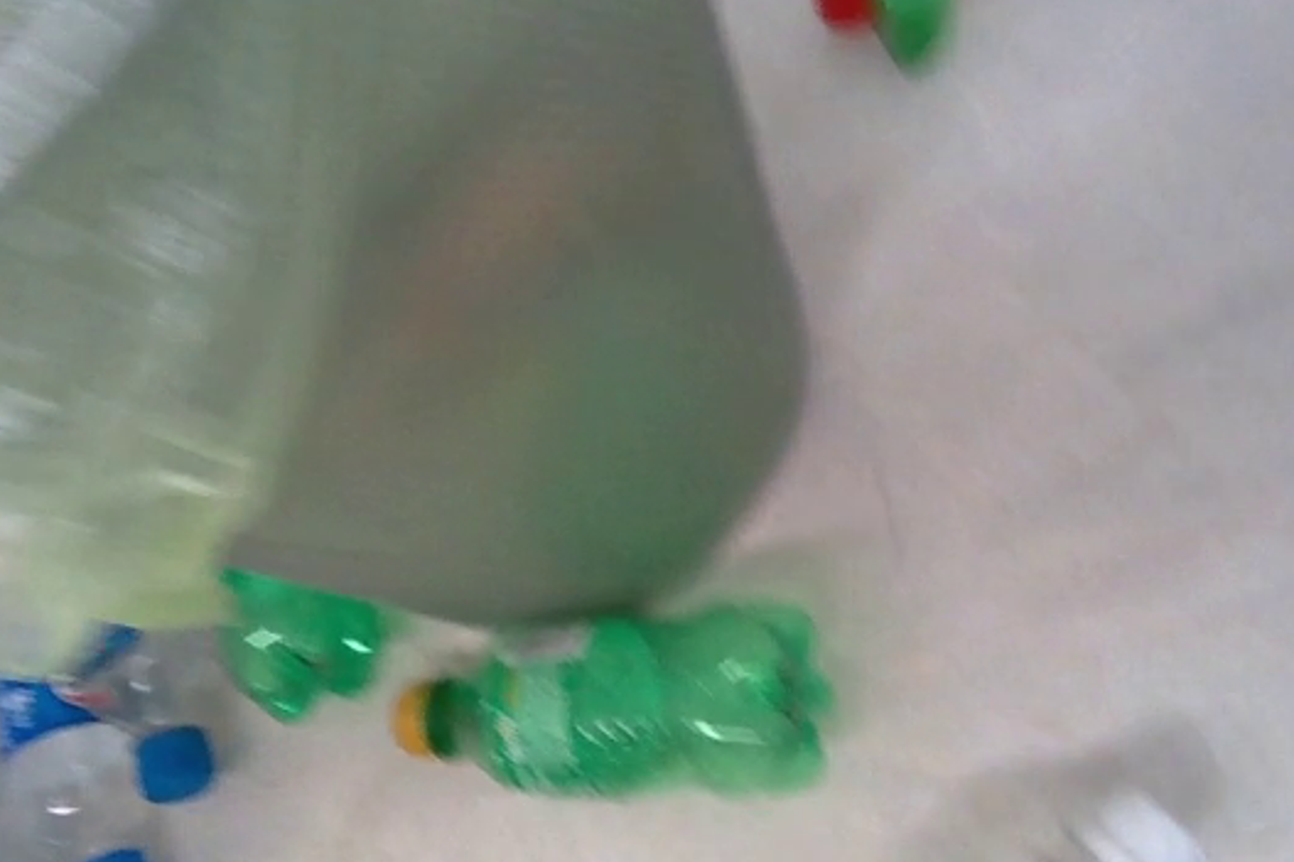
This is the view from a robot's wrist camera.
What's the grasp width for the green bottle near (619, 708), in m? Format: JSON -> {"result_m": 0.057}
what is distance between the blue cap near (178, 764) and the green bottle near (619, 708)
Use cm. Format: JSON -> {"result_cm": 20.4}
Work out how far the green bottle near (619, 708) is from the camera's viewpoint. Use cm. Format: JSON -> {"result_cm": 30.0}
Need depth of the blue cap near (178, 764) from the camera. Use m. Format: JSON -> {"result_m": 0.392}
